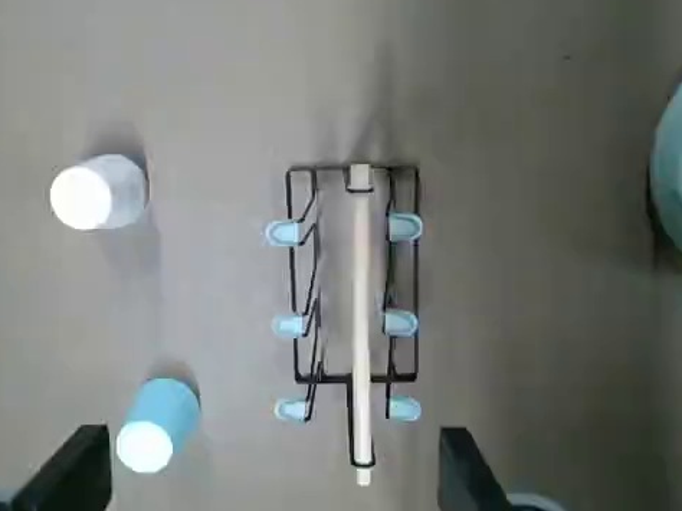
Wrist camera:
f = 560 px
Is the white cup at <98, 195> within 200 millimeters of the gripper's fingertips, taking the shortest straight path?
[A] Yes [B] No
B

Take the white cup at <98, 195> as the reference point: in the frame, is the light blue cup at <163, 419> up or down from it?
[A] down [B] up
A

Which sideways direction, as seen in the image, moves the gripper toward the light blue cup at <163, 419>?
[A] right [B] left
B

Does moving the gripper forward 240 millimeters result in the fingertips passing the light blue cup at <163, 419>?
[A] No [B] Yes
A

